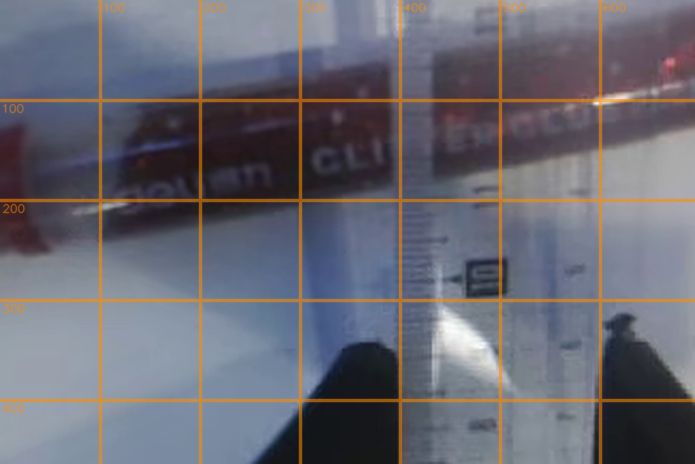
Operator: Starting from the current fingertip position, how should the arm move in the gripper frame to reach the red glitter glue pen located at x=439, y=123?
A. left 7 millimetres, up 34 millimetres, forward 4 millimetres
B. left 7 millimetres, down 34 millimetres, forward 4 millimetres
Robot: A.
